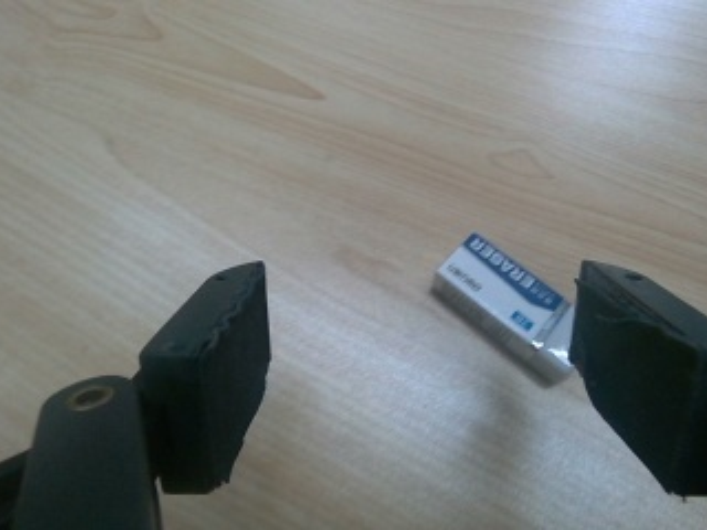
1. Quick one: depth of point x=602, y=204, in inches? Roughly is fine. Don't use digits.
Six inches
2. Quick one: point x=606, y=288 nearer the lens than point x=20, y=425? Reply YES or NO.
YES
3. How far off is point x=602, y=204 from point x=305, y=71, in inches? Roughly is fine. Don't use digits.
Five inches
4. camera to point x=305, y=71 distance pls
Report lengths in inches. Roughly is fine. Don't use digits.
Seven inches
